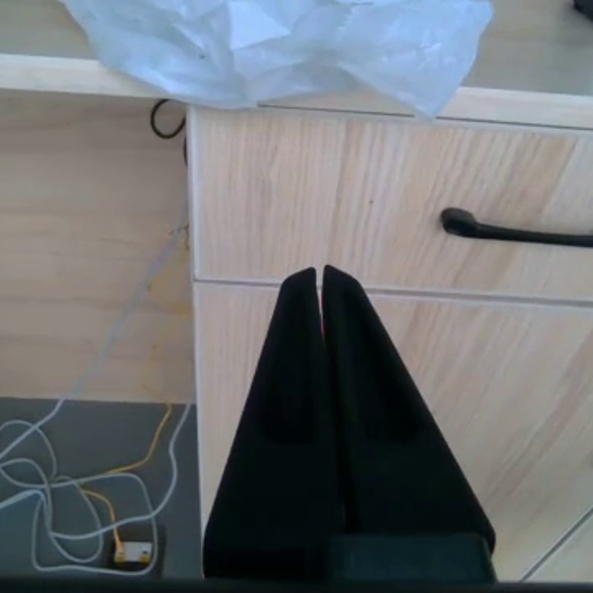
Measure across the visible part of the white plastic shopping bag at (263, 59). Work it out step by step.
True size ≈ 17.8 cm
Edge pixels: (98, 59), (473, 59)
Size in the image = 473 - 98 = 375 px
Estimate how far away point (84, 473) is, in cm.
109.4
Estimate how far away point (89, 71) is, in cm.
28.8
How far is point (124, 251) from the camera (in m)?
0.95
